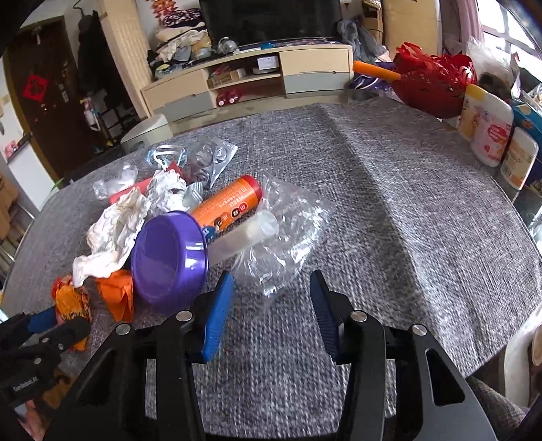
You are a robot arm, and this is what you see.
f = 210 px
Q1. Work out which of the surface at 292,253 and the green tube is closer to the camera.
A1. This photo doesn't show any green tube.

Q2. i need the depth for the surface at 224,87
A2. 51.6 inches

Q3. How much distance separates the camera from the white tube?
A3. 4.2 inches

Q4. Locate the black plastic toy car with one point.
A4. This photo doesn't show any black plastic toy car.

